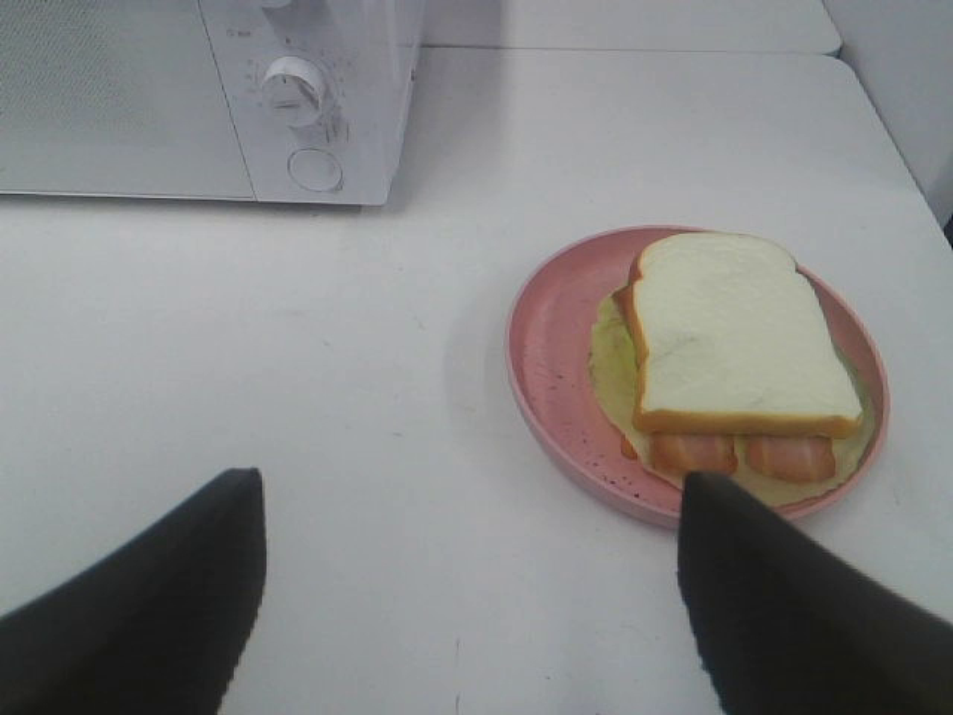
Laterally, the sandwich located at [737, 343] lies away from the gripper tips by 14 cm right.
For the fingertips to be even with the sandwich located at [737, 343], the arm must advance 26 cm.
